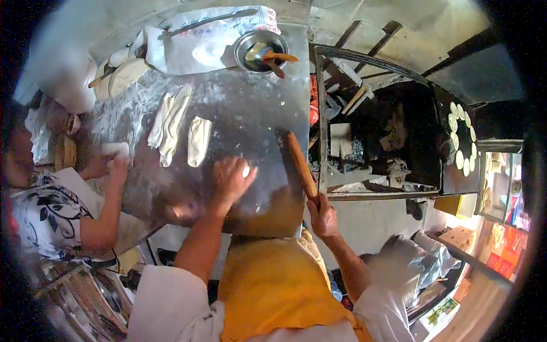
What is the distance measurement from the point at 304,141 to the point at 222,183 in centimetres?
27.4

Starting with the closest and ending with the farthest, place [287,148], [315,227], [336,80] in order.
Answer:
[315,227] → [287,148] → [336,80]

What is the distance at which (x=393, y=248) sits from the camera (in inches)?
45.80

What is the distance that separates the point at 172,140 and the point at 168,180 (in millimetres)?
137

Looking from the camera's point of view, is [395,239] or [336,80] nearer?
[336,80]

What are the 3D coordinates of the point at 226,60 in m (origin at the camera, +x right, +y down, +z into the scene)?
(-0.148, -0.390, 0.502)

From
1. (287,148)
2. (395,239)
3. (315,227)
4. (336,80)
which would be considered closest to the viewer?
(315,227)

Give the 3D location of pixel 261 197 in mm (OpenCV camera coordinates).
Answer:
(-24, 74, 535)

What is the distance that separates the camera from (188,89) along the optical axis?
1.658 feet

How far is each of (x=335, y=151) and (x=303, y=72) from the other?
692 millimetres

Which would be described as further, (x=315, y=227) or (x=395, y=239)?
(x=395, y=239)

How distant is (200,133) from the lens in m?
0.503

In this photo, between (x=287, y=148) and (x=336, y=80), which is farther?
(x=336, y=80)

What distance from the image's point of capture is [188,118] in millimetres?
517

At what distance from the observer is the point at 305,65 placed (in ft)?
1.684

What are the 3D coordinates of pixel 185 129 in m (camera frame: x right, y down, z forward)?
(-0.276, -0.146, 0.522)

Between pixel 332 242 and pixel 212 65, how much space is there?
2.197 feet

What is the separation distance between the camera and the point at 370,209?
1268 mm

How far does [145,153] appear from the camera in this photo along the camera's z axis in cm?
52.9

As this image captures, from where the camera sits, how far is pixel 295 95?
20.24 inches

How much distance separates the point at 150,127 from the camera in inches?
20.68

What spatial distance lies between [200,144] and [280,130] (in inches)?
9.85

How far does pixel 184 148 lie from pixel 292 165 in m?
0.350
